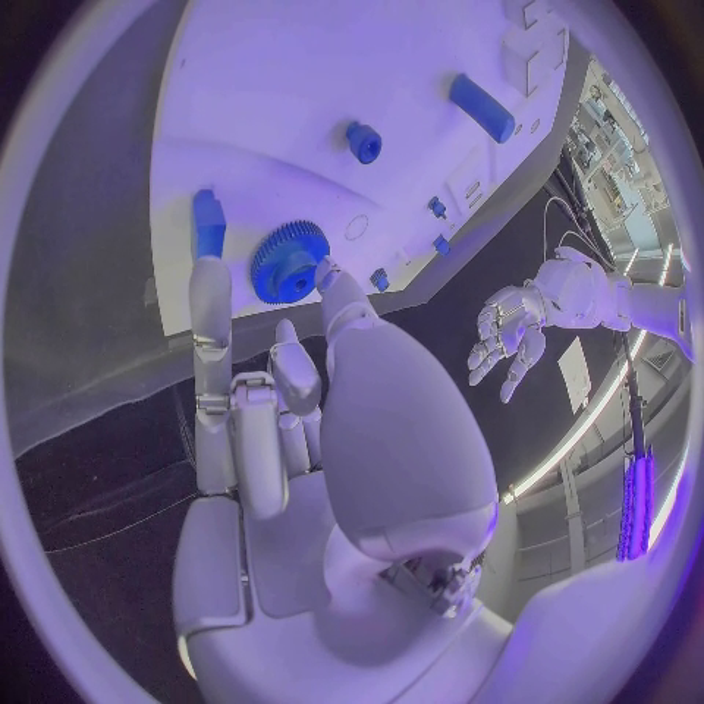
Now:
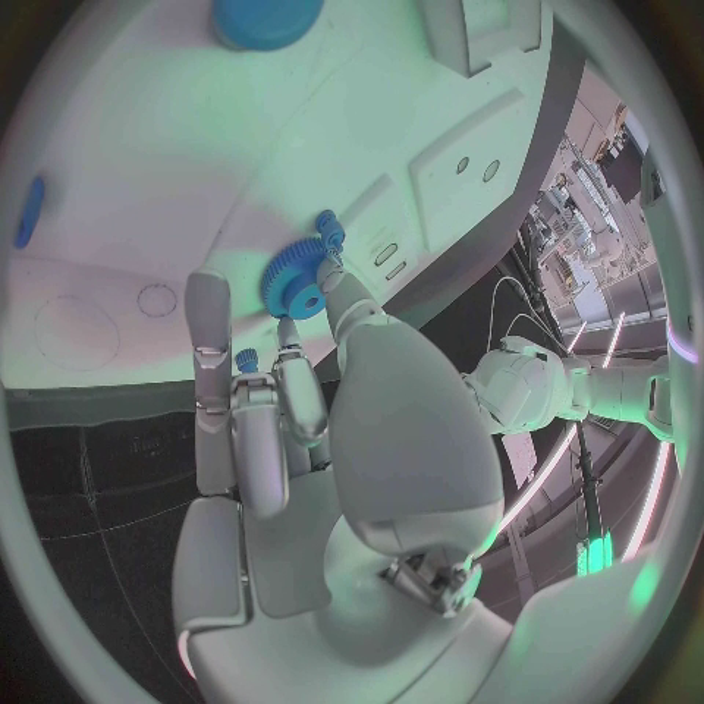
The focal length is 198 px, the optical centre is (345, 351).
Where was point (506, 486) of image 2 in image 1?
[561, 413]
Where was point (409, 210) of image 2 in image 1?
[487, 157]
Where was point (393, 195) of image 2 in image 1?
[483, 152]
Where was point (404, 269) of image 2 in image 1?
[480, 196]
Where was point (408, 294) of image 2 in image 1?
[477, 216]
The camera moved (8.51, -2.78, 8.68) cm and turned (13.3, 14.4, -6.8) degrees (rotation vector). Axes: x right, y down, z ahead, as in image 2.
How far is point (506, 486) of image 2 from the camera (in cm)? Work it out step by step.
In image 1: (561, 413)
Lens distortion: too large to triangulate
Estimated depth: about 82.4 cm
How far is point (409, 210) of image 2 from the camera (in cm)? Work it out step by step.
In image 1: (487, 157)
Lens distortion: too large to triangulate
Estimated depth: about 14.0 cm
